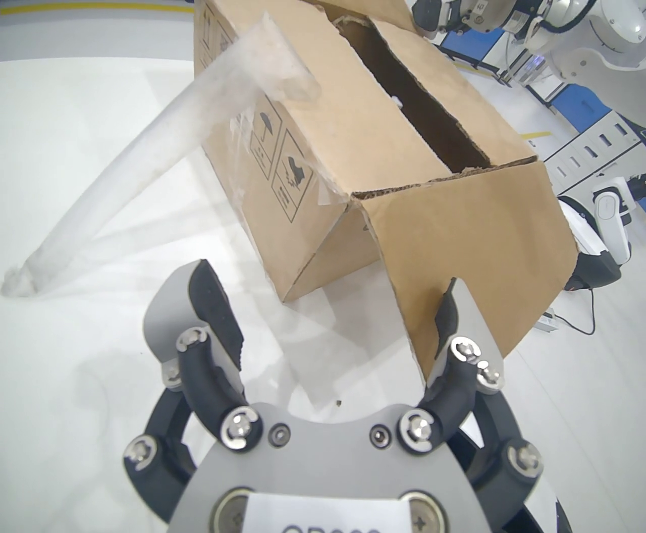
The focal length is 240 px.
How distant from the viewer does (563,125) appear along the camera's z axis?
4060 millimetres

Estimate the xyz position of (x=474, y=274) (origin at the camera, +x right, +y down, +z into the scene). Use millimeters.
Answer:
(95, 5, 155)

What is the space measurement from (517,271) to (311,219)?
0.547ft

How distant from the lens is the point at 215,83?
12.5cm

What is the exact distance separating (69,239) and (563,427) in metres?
1.97

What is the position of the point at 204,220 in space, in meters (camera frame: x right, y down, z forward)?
(-0.132, -0.050, 0.255)

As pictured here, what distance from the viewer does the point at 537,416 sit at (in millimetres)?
1111

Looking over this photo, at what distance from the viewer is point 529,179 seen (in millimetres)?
229

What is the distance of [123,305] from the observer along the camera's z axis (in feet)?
0.64

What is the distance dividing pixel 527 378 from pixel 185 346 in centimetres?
163.2

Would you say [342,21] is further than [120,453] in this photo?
Yes

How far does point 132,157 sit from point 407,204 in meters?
0.16

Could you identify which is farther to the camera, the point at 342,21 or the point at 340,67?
the point at 342,21

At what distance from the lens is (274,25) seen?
0.12 m

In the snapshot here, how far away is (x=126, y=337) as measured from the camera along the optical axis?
0.19m

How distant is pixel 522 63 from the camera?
12.371ft

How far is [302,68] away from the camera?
4.90 inches

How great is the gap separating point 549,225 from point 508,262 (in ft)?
0.35

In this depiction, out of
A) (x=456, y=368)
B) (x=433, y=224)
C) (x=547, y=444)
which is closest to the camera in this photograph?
(x=456, y=368)

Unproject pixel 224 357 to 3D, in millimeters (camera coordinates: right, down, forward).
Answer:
(-37, 33, 87)

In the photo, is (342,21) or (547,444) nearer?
(342,21)

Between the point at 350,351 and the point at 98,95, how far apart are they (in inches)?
17.08

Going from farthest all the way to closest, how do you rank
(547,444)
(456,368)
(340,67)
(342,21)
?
(547,444) → (342,21) → (340,67) → (456,368)
